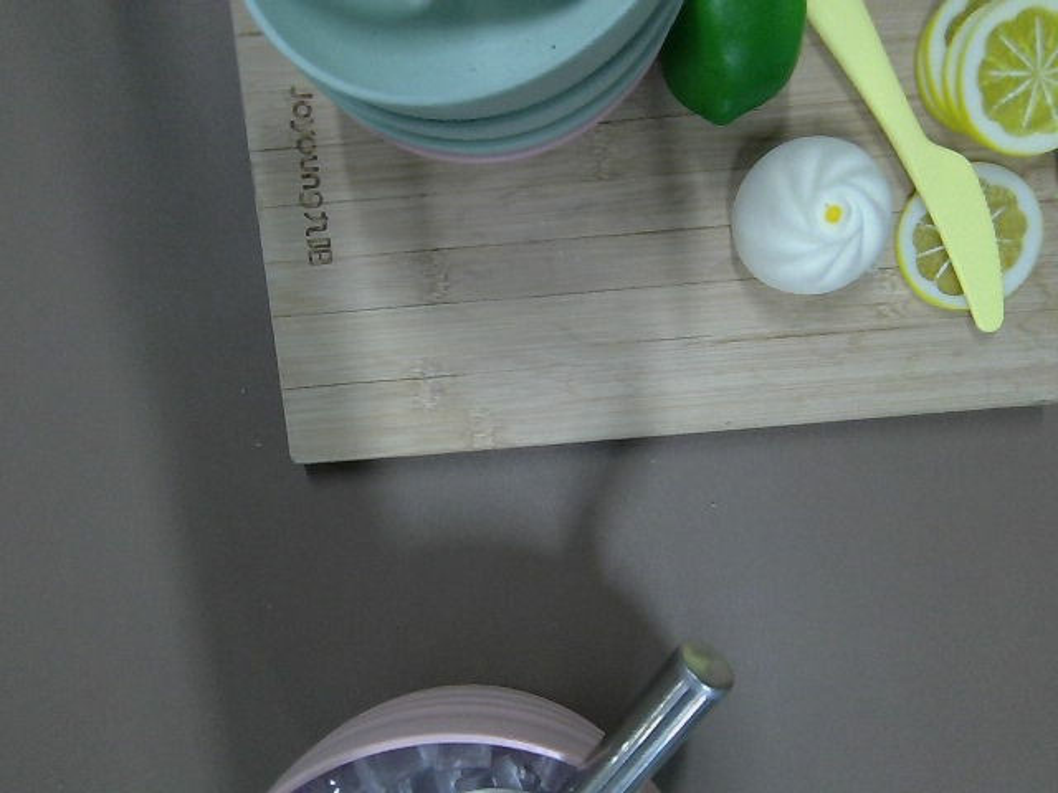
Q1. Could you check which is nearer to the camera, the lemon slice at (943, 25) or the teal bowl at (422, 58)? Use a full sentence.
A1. Comparing the lemon slice at (943, 25) with the teal bowl at (422, 58), the nearer to the camera is the teal bowl.

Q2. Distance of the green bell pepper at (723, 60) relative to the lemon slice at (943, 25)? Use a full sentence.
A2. The direct distance between the lemon slice at (943, 25) and the green bell pepper at (723, 60) works out to 0.102 m.

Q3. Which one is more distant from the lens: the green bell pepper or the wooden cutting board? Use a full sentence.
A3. Checking the green bell pepper against the wooden cutting board, the farther from the camera turns out to be the wooden cutting board.

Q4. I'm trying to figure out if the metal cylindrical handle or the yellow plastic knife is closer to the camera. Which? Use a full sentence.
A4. The metal cylindrical handle and the yellow plastic knife differ in depth, and the closer of them is the metal cylindrical handle.

